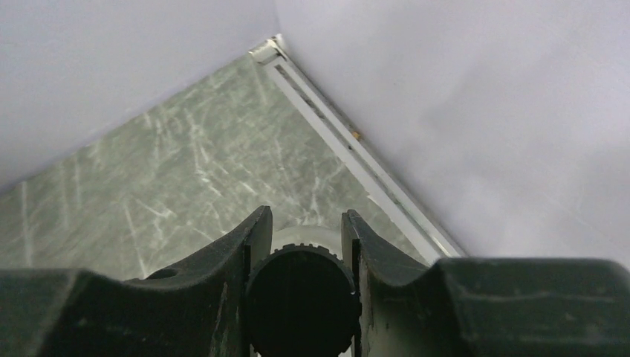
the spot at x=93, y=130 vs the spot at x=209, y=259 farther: spot at x=93, y=130
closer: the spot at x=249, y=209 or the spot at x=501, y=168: spot at x=501, y=168
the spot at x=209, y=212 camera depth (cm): 37.4
